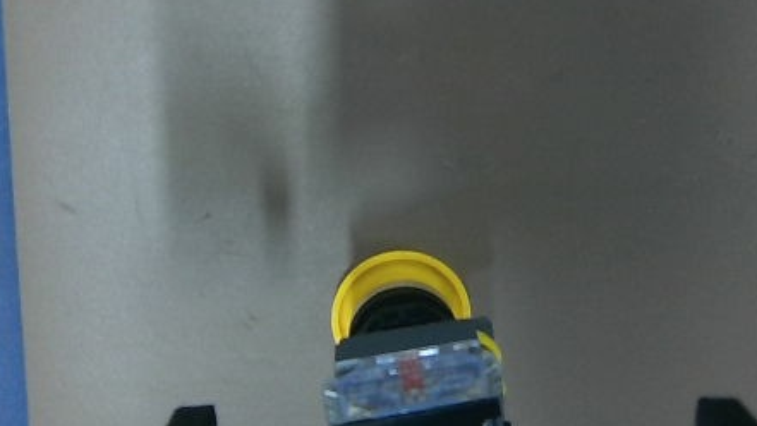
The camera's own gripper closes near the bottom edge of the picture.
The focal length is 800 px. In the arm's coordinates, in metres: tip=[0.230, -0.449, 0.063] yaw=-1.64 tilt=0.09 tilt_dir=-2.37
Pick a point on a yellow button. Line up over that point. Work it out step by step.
Yellow button: pixel (411, 404)
Going straight down, the gripper lands at: (451, 419)
Error right in the image ≈ -0.008 m
Error up in the image ≈ 0.005 m
Image right, in the arm's axes = (cos(yaw), sin(yaw)) = (cos(-1.64), sin(-1.64)) = (-0.069, -0.998)
Image up, in the arm's axes = (-sin(yaw), cos(yaw)) = (0.998, -0.069)
Move = error right * image right + error up * image up = -0.008 * (-0.069, -0.998) + 0.005 * (0.998, -0.069) = (0.006, 0.008) m
New position = tip + move = (0.230, -0.449) + (0.006, 0.008) = (0.236, -0.441) m
Distance to move = sqrt(0.006^2 + 0.008^2) = 0.010 m
Lined up to begin with (within 0.02 m)? 0.010 < 0.02, so yes
